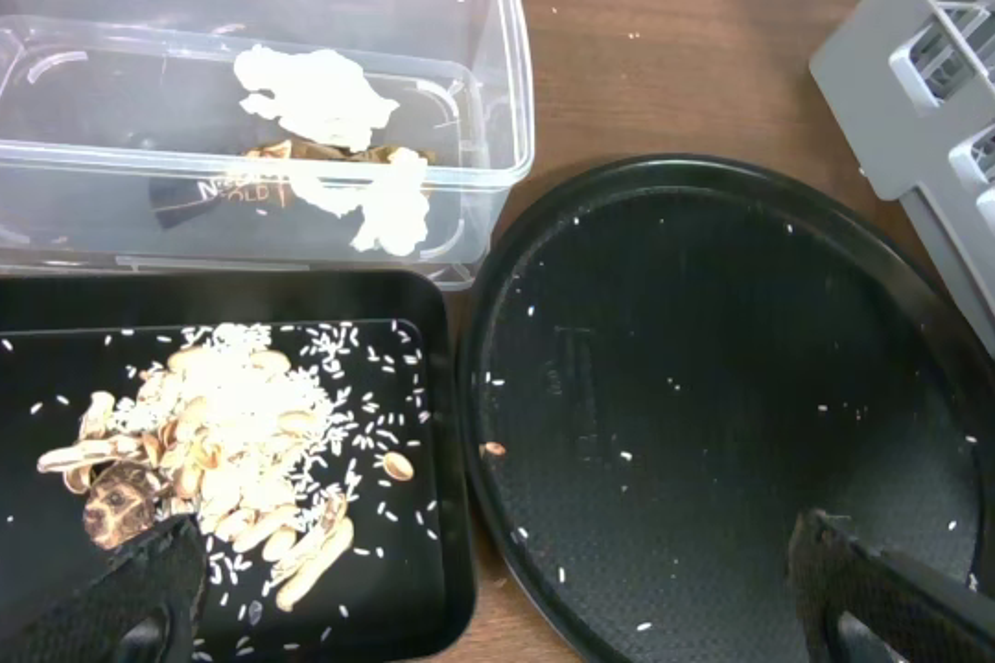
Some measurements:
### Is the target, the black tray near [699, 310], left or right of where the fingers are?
Right, no doubt.

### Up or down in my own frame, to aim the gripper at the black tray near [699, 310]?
It's down in the gripper's frame.

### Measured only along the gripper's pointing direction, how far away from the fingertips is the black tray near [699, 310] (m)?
Approximately 0.291m.

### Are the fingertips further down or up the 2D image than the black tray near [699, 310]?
In the 2D image, the fingertips appear further down.

